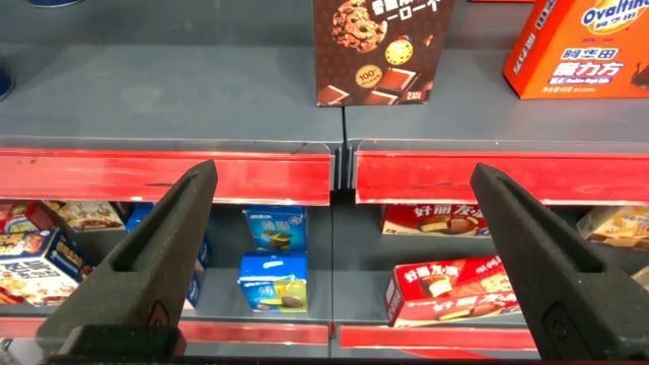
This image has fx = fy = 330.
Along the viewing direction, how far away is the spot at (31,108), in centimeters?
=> Around 27.4 cm.
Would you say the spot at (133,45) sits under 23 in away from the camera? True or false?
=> True.
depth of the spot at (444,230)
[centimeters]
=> Around 63.5 cm.
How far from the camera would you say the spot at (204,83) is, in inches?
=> Around 11.6 in.
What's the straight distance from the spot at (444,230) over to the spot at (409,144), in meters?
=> Around 0.446 m.
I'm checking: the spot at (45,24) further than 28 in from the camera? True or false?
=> False.
